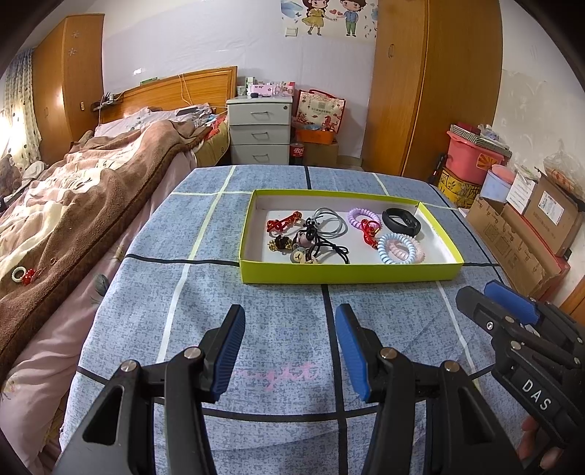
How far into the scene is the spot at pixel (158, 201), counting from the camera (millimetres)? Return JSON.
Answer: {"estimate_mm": 594}
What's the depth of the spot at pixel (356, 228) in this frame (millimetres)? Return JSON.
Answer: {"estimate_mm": 311}
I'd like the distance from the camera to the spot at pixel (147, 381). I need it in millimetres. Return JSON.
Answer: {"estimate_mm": 62}
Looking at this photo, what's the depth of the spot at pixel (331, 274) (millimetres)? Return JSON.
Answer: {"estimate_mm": 224}
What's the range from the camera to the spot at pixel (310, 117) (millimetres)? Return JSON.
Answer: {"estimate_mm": 1439}
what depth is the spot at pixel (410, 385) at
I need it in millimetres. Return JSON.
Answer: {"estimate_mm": 57}
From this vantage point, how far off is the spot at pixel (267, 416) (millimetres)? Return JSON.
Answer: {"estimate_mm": 137}
